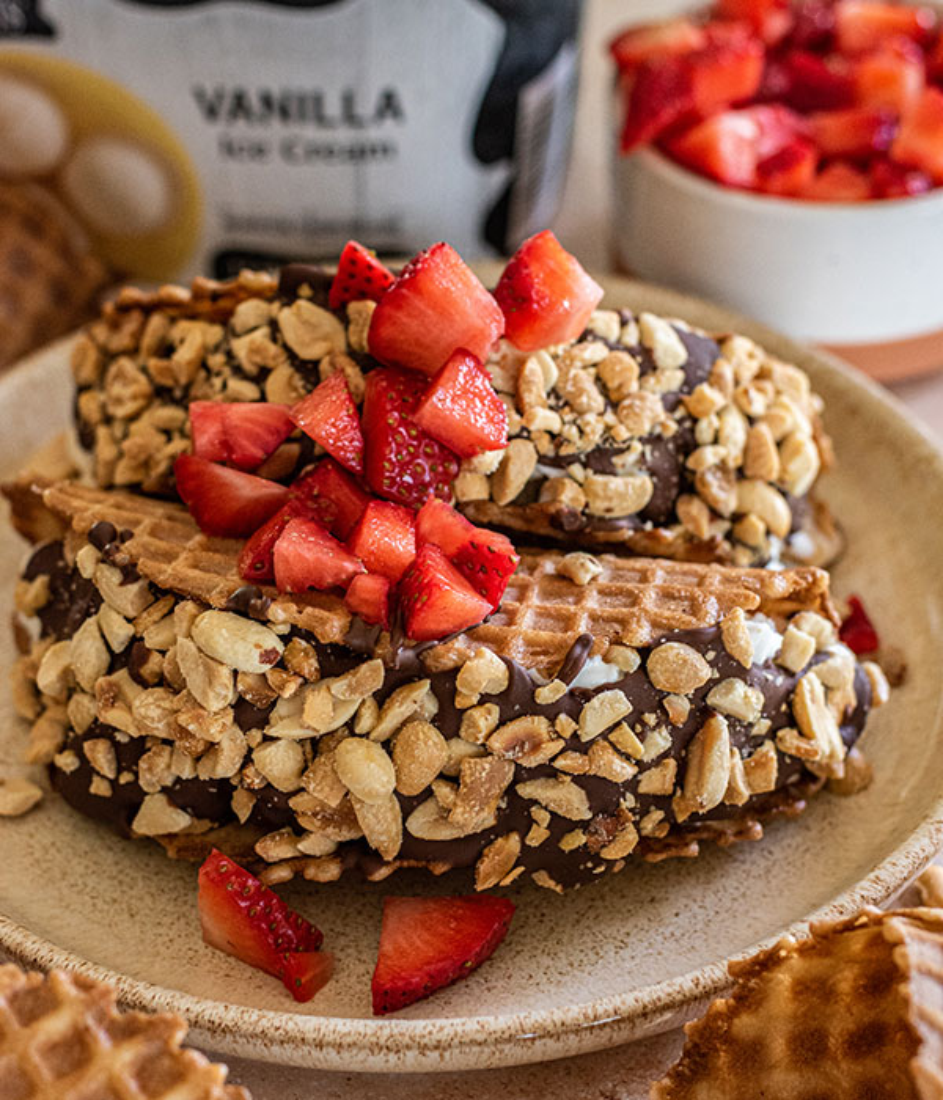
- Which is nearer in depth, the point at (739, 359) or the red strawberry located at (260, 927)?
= red strawberry located at (260, 927)
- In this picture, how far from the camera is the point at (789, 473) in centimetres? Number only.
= 35.0
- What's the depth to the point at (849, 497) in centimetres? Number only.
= 39.8
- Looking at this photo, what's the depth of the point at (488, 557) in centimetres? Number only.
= 31.2
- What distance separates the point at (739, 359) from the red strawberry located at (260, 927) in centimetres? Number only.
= 12.9
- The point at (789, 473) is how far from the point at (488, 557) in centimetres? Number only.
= 6.6
